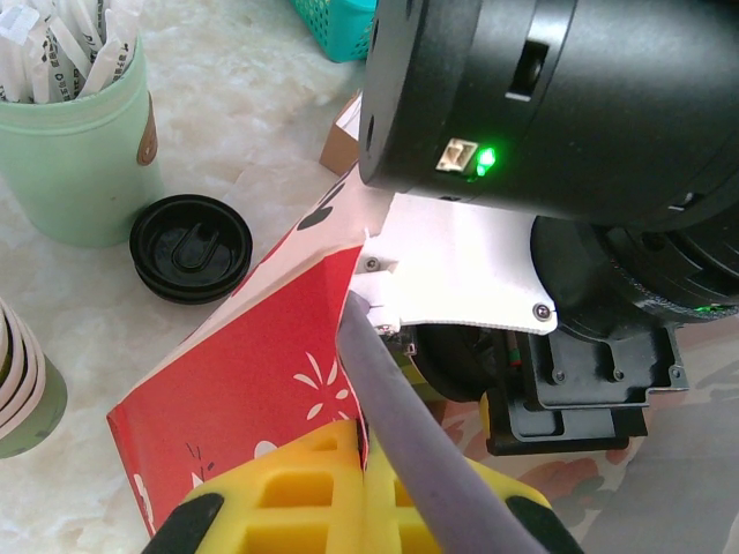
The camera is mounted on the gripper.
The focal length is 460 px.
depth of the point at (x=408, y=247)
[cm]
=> About 15.1 cm.
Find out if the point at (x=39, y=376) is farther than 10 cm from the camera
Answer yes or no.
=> Yes.
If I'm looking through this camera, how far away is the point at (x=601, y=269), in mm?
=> Roughly 129 mm.
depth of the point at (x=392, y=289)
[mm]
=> The depth is 142 mm.
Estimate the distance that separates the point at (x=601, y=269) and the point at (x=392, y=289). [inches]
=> It comes to 2.4 in.
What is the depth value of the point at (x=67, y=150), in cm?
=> Around 26.1 cm.
